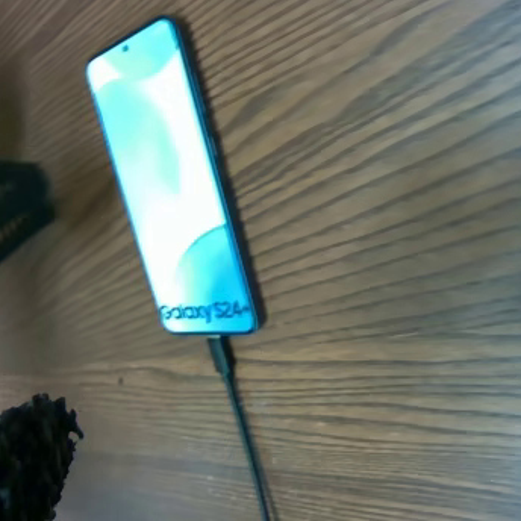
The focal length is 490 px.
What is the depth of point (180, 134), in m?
0.24
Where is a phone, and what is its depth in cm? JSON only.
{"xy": [144, 81], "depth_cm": 24.2}
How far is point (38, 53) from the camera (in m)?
0.29
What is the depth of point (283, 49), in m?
0.21
